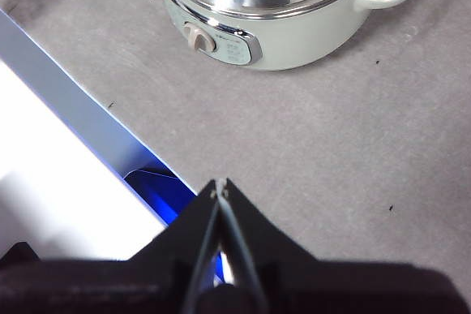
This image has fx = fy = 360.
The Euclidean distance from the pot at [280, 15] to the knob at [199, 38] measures 9.1 cm.
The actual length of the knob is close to 4.0 cm.
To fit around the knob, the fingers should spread 2.3 cm.
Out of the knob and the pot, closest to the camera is the pot.
